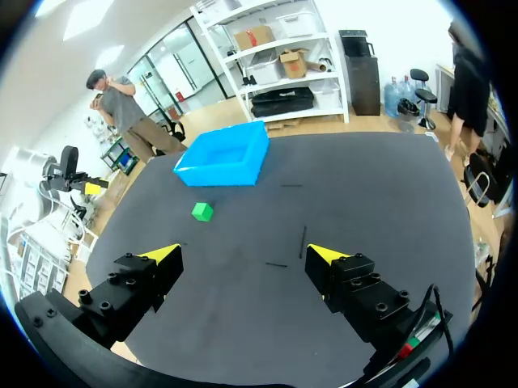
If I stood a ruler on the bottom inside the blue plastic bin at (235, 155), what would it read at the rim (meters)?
0.07
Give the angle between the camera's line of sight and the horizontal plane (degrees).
47
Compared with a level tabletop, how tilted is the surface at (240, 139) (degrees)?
84
